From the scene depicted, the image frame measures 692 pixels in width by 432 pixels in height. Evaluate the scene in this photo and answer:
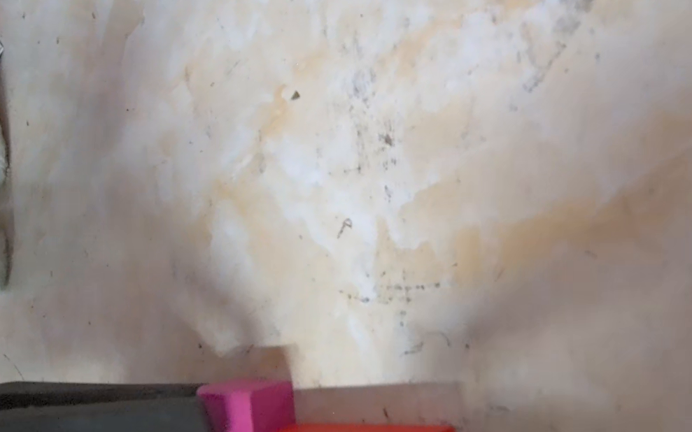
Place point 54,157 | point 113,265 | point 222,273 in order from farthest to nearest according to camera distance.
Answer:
point 54,157 > point 113,265 > point 222,273

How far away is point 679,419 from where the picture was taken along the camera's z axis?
2.90 inches

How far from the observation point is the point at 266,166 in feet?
0.536

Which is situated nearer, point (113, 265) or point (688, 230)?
point (688, 230)

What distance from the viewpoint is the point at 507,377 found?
0.098 metres

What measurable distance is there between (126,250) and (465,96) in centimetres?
18.3

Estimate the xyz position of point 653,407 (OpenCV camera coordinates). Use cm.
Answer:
(5.7, 3.3, 7.7)

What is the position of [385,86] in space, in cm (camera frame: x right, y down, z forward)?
(1.2, -3.1, 12.8)

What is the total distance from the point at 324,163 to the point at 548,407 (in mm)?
88

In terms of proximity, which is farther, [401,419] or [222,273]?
[222,273]

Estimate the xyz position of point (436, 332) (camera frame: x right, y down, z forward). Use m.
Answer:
(0.023, 0.027, 0.112)

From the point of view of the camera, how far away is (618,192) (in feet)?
0.278

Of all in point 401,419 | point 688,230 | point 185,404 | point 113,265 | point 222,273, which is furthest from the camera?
point 113,265

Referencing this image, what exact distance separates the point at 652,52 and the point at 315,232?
9.6 cm

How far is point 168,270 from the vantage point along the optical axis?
0.678ft

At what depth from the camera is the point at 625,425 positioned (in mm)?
80

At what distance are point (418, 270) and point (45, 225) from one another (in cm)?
27.9

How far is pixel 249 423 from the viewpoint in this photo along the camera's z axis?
137 mm

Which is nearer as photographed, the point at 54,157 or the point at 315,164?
the point at 315,164

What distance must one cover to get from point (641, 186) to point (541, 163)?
0.81 inches

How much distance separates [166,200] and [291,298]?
3.40 inches

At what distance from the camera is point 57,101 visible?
0.306 meters

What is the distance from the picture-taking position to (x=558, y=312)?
91 mm
